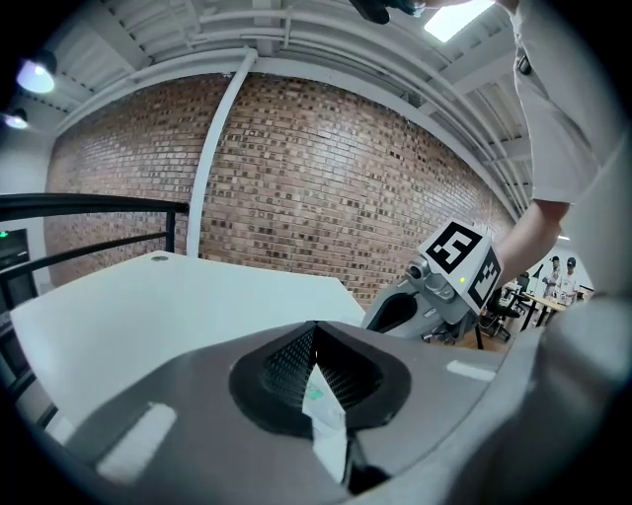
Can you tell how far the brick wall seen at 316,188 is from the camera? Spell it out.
One hundred eighteen centimetres
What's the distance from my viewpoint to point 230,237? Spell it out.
One hundred twelve centimetres
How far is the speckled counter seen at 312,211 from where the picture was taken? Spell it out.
Not in this picture
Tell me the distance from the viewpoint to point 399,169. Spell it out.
One hundred twenty-eight centimetres
